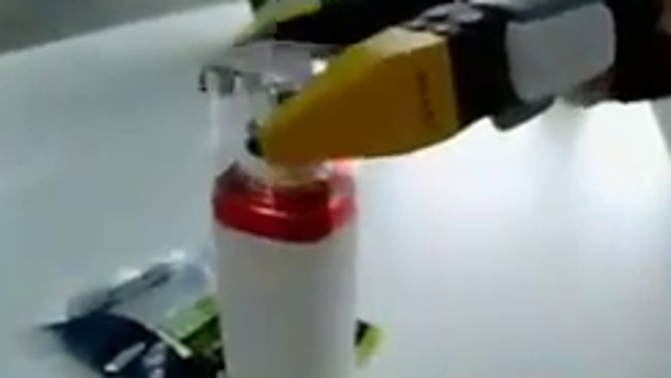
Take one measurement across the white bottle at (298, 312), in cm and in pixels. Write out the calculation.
True span ≈ 4.2 cm
Endpoints: (220, 312), (354, 312)
Span in the image = 354 - 220 = 134 px
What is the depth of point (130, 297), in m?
0.315
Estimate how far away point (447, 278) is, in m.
0.352
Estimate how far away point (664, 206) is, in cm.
44.2
